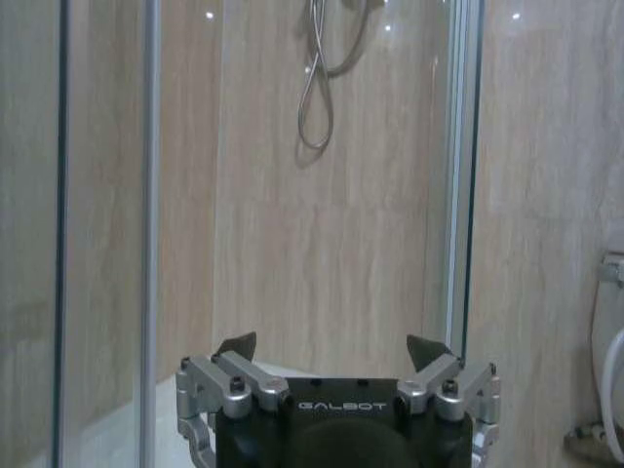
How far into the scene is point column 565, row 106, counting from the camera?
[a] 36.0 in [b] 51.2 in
[a] 36.0 in

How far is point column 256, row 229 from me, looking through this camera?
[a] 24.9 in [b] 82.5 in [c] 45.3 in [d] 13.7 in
[c] 45.3 in

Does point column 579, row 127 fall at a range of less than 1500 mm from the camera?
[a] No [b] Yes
[b] Yes

